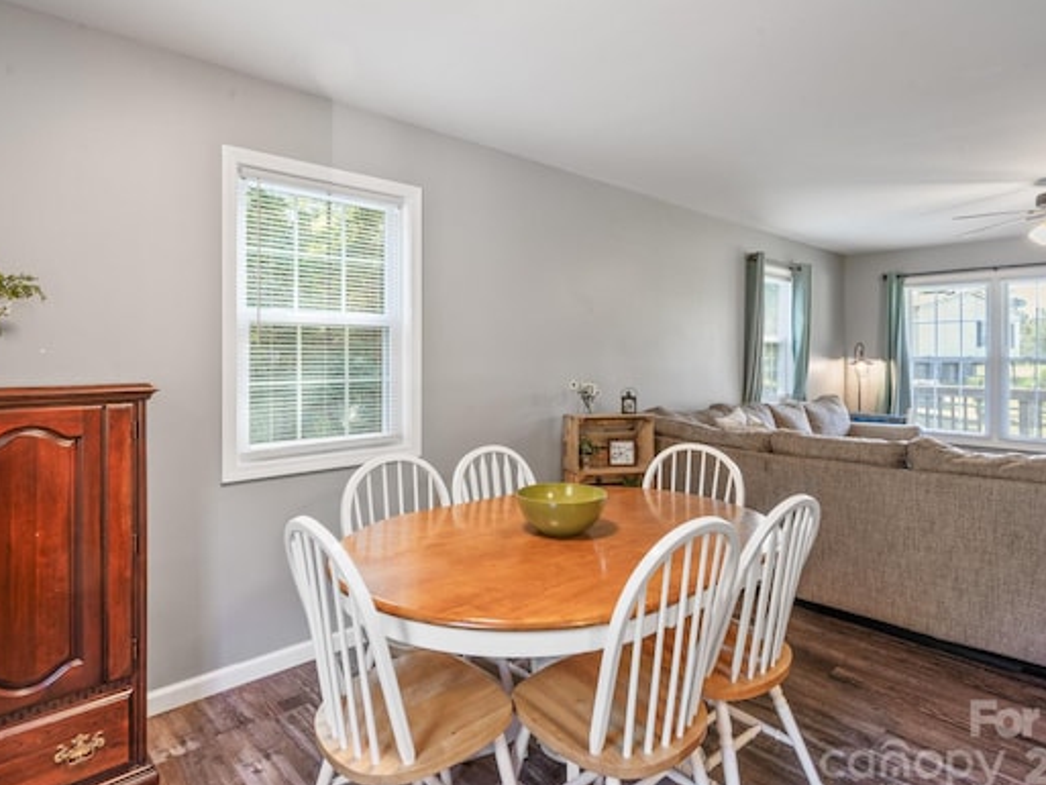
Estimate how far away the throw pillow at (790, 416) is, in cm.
533.6
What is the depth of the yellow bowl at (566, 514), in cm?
196.7
